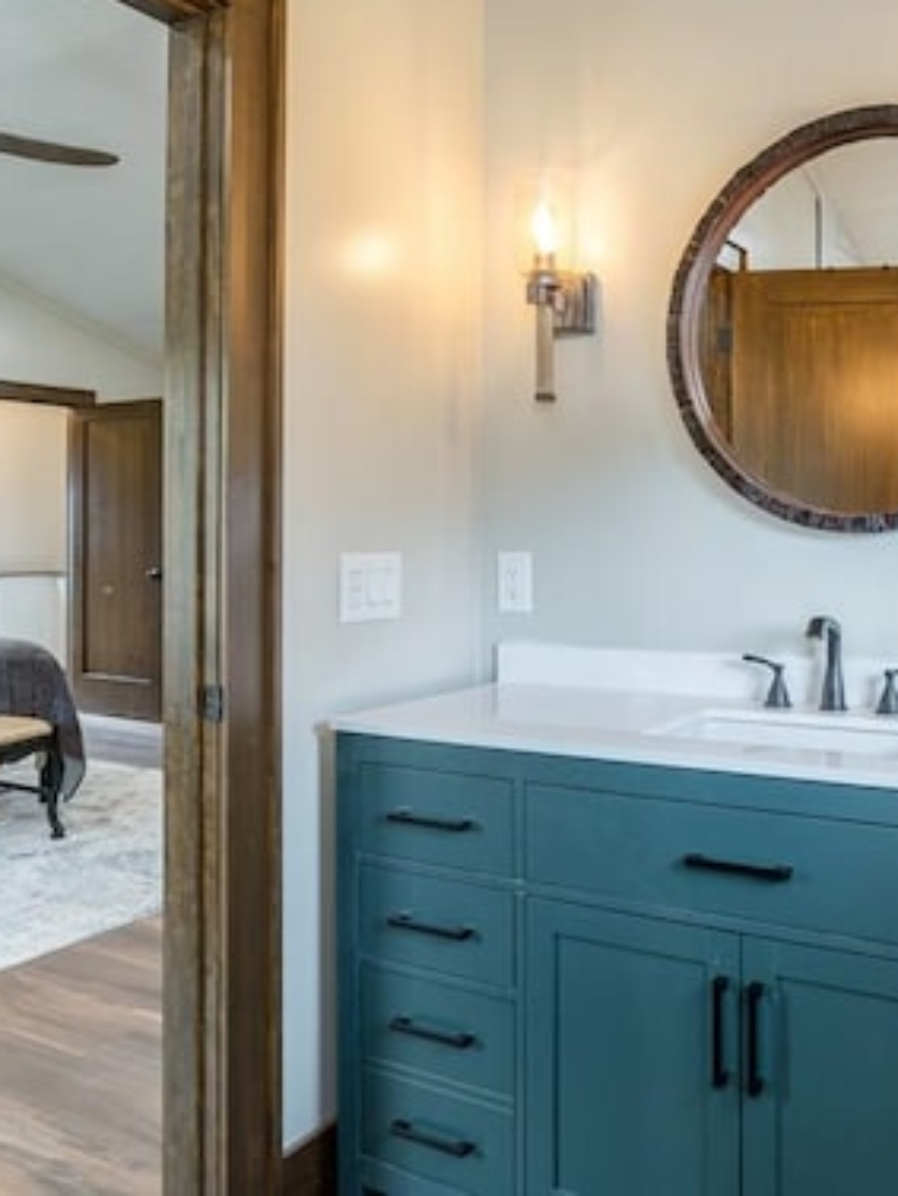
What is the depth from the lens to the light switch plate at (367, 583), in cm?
213.3
